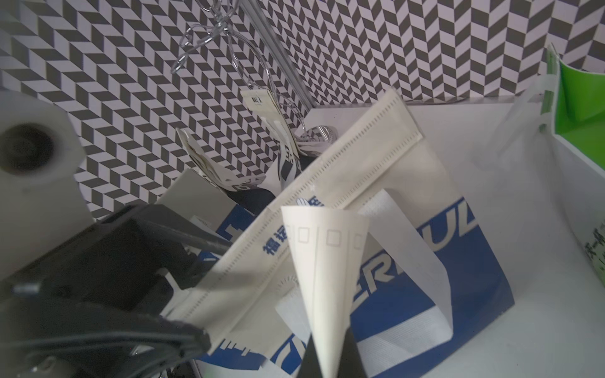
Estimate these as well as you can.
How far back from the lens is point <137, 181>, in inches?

22.0

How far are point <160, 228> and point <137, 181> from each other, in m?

0.545

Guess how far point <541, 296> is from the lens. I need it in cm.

23.8

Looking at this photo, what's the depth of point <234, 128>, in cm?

66.4

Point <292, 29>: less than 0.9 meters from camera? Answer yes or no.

yes

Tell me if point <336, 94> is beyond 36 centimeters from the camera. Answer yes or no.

yes

